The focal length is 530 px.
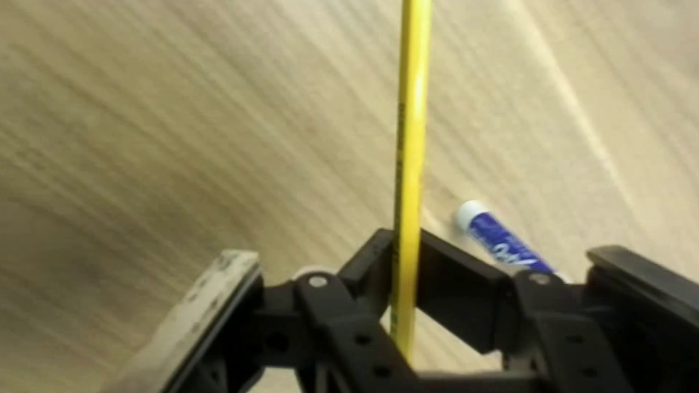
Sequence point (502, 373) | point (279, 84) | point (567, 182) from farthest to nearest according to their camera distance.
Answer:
point (567, 182) > point (279, 84) > point (502, 373)

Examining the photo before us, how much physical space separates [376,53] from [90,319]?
21.5cm

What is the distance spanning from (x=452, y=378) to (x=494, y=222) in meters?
0.22

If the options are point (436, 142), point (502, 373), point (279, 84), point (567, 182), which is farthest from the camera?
point (567, 182)

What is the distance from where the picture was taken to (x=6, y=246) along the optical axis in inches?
10.25

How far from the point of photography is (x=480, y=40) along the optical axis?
287 millimetres

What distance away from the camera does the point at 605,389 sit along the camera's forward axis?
3.29 inches

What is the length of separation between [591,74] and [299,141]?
17.3 centimetres

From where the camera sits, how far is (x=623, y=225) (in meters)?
0.37

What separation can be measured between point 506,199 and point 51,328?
0.908 ft

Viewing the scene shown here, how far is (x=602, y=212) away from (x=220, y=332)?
12.69 inches

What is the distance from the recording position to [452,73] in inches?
11.43

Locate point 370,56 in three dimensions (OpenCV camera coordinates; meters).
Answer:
(0.011, -0.071, 0.274)

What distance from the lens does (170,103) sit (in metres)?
0.25

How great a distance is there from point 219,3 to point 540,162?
207 millimetres

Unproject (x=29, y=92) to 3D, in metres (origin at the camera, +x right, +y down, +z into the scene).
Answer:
(-0.146, -0.048, 0.234)

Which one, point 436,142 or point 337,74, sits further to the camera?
point 436,142

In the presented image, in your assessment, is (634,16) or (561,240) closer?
(634,16)

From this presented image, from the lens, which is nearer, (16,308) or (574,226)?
(16,308)

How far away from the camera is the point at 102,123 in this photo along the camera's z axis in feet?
0.82

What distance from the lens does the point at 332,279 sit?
12.4 centimetres

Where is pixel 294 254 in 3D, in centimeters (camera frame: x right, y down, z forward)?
(-3.3, 3.4, 30.9)

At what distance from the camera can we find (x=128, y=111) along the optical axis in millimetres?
250
